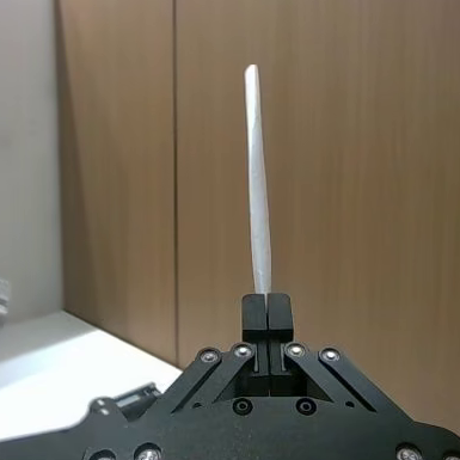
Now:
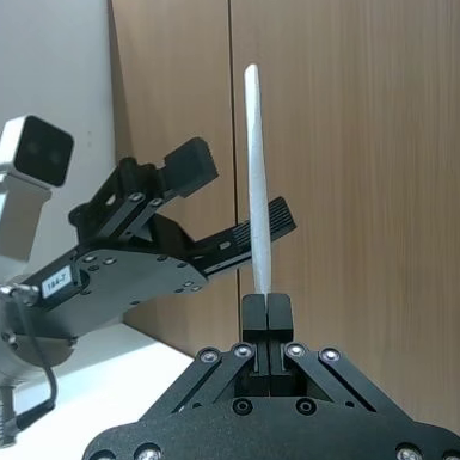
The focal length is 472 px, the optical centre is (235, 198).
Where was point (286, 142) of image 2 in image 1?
[224, 140]
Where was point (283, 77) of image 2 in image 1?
[223, 77]
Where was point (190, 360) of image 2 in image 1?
[130, 347]
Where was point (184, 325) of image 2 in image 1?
[125, 314]
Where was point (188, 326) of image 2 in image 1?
[128, 315]
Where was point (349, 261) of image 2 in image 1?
[279, 254]
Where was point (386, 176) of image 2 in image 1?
[314, 176]
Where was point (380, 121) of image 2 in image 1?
[310, 125]
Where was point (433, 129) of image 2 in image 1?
[355, 135]
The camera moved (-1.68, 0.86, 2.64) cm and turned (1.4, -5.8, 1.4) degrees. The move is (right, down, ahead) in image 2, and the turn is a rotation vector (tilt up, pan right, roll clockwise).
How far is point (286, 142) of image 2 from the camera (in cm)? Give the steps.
In image 1: (224, 140)
Lens distortion: small
Corrected for the turn = (224, 140) rotated by (-1.4, 5.8, -1.4) degrees = (271, 151)
Parallax in x = 271 - 286 = -15 px
Pixels from centre = 271 - 235 = 36 px
Depth = (focal length * move right - pixels from centre * move ahead) / parallax = (472 * (-1.68) - 36 * 2.64) / (-15) = (-792.96 - 95.04) / (-15) = -888 / (-15) = 59.2 cm
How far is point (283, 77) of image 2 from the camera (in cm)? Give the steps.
In image 1: (223, 77)
Lens distortion: small
Corrected for the turn = (223, 77) rotated by (-1.4, 5.8, -1.4) degrees = (268, 89)
Parallax in x = 268 - 283 = -15 px
Pixels from centre = 268 - 235 = 33 px
Depth = (focal length * move right - pixels from centre * move ahead) / parallax = (472 * (-1.68) - 33 * 2.64) / (-15) = (-792.96 - 87.12) / (-15) = -880.08 / (-15) = 58.7 cm
